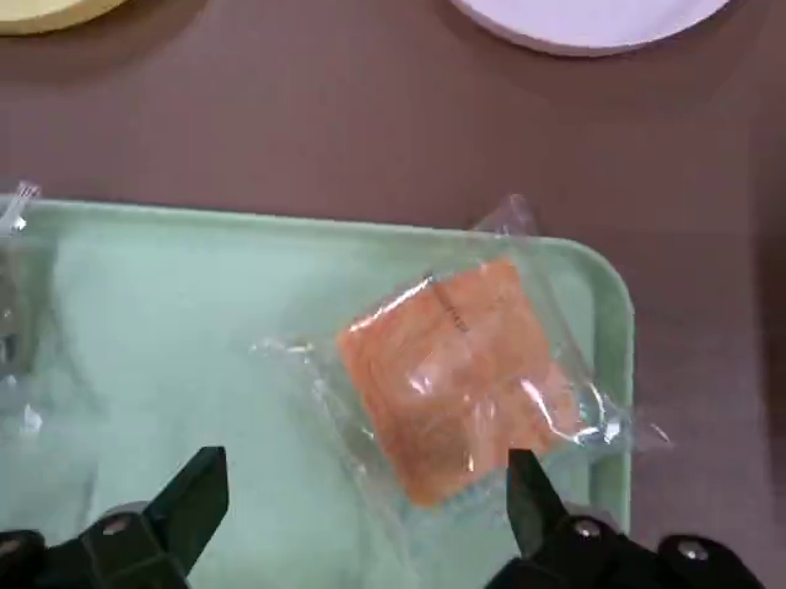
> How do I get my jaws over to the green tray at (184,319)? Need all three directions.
9.0cm to the left, then 3.4cm up, then 6.6cm forward
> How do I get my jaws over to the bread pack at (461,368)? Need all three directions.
3.2cm to the right, then 2.4cm up, then 2.2cm forward
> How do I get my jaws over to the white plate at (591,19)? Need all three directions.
10.1cm to the right, then 17.6cm up, then 9.6cm forward
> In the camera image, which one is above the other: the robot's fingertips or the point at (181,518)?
the robot's fingertips
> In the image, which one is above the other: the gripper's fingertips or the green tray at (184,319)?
the green tray at (184,319)
